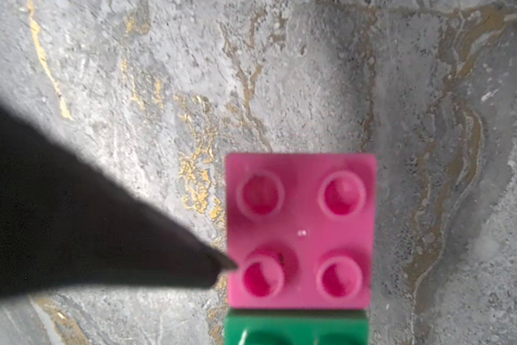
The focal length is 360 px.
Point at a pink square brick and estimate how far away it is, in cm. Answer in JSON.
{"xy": [301, 200], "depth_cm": 7.9}
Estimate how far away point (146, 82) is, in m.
0.159
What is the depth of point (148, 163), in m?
0.167
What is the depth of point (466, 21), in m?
0.157
